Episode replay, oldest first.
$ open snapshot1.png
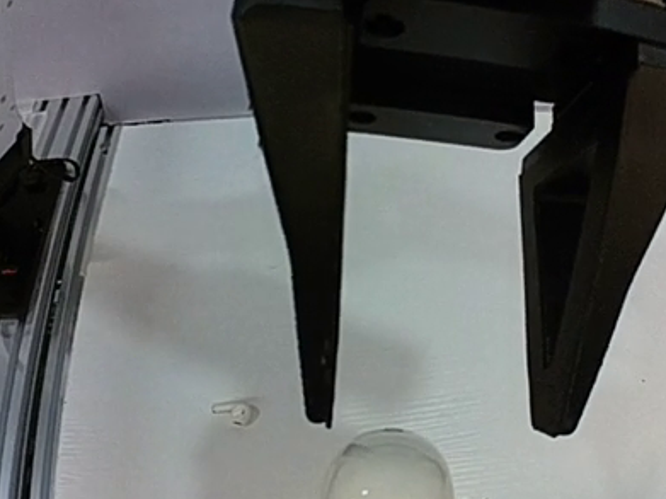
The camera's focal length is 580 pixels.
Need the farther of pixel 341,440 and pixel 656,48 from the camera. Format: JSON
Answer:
{"estimate": "pixel 341,440"}
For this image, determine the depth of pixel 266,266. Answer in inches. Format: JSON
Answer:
{"estimate_in": 20.6}
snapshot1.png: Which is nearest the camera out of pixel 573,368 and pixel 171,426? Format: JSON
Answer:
{"estimate": "pixel 573,368"}
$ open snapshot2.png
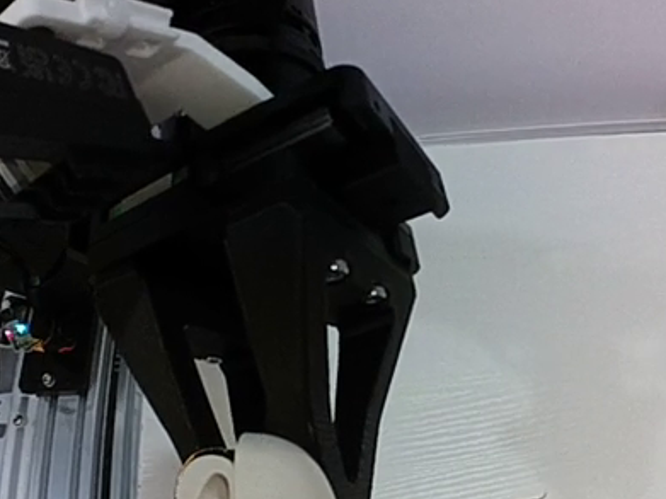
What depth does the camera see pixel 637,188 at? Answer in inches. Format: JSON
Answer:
{"estimate_in": 21.8}
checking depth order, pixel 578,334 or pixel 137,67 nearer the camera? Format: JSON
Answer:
{"estimate": "pixel 137,67"}
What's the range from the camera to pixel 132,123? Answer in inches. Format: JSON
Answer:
{"estimate_in": 4.0}
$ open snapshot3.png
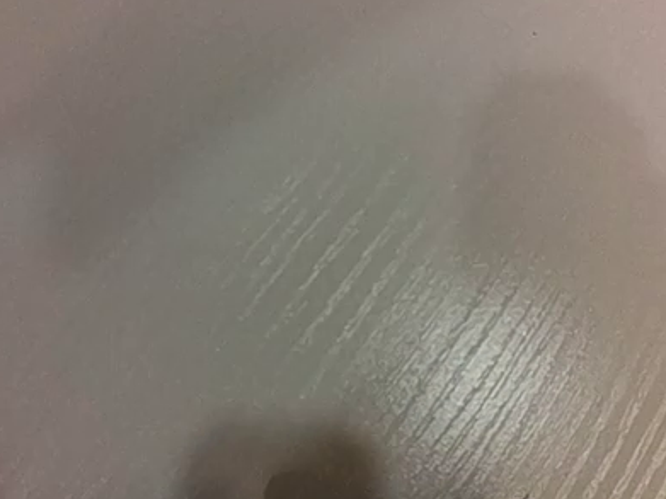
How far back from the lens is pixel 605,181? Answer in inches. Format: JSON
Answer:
{"estimate_in": 4.6}
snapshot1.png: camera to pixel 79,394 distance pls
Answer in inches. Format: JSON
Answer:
{"estimate_in": 17.5}
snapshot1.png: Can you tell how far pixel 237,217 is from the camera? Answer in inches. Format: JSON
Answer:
{"estimate_in": 21.9}
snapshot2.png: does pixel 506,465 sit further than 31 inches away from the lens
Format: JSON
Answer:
{"estimate": false}
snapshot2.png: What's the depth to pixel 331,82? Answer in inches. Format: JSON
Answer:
{"estimate_in": 5.1}
